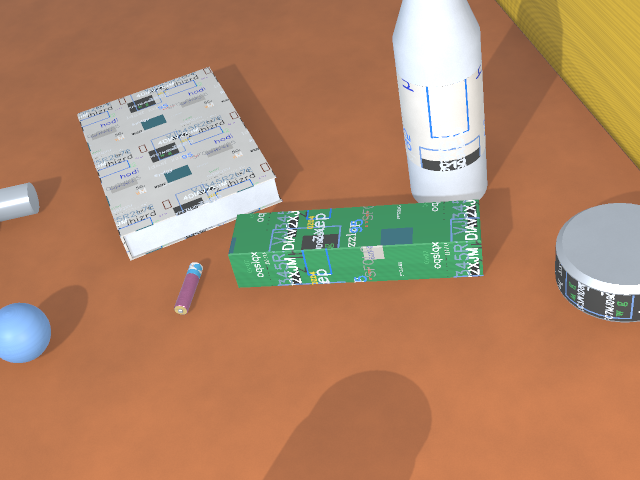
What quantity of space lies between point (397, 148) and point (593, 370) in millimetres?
271

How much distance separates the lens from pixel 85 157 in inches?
32.37

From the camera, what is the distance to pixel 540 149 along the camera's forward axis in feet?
2.38

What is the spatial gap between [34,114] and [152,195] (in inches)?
9.40

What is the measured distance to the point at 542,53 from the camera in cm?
83.7

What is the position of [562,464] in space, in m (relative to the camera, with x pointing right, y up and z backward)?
(0.140, -0.130, -0.523)

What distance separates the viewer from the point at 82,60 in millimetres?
950

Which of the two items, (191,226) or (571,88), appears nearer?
(191,226)

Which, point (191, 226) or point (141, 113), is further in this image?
point (141, 113)

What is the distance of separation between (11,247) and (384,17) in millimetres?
429

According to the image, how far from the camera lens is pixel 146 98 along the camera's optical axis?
2.715 ft

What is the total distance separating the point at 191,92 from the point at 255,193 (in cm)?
15.6

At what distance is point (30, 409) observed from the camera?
0.62 metres

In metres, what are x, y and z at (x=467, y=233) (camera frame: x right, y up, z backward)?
(0.101, 0.004, -0.621)

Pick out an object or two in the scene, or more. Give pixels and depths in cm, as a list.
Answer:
- battery (188,288): 66.4 cm
- ball (23,332): 62.3 cm

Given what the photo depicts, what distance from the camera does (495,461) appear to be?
53.1 cm

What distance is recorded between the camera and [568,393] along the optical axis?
0.56 metres
